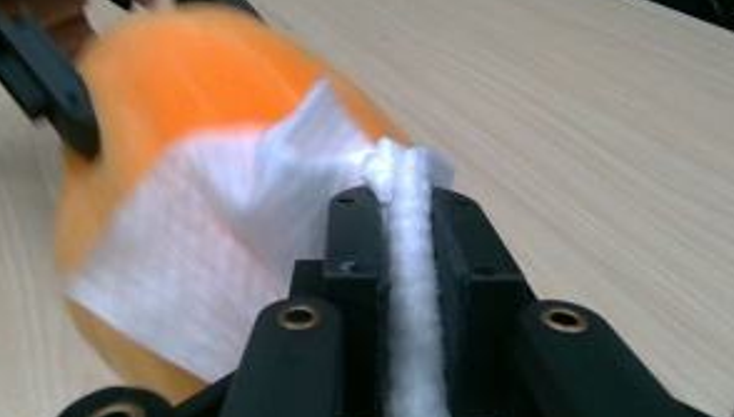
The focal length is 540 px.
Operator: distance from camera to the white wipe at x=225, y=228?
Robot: Close to 4.1 in.
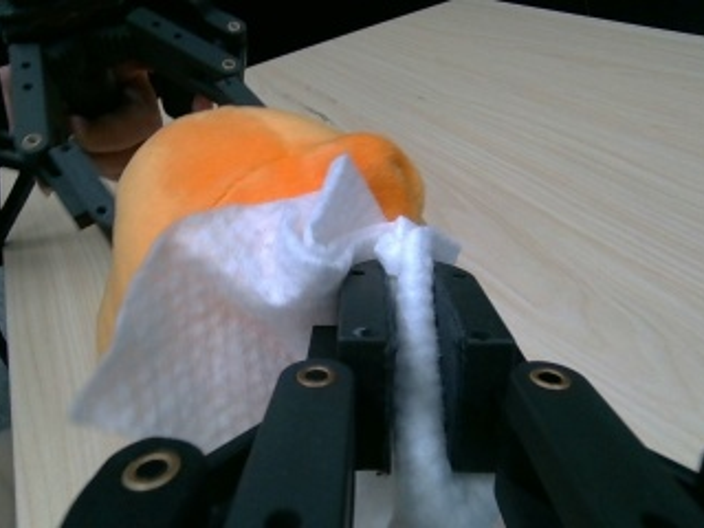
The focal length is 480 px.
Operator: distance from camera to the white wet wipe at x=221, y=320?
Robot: Close to 4.0 in.
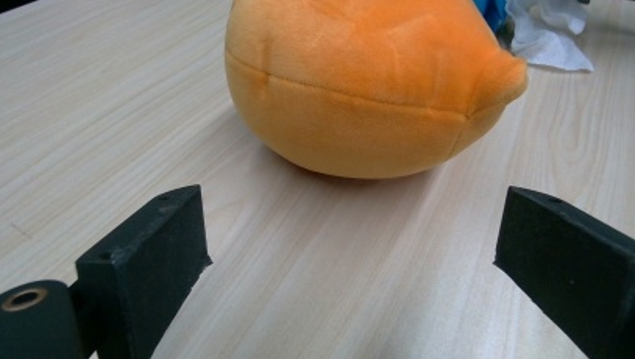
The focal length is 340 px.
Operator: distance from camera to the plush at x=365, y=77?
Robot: Close to 5.4 in.
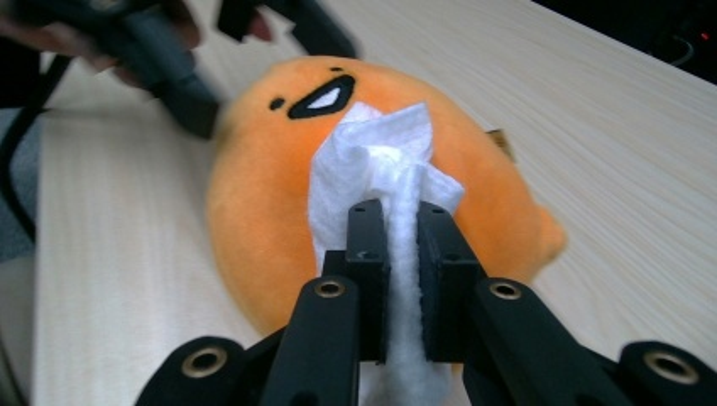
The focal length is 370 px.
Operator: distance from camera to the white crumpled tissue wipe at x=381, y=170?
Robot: Close to 4.0 in.
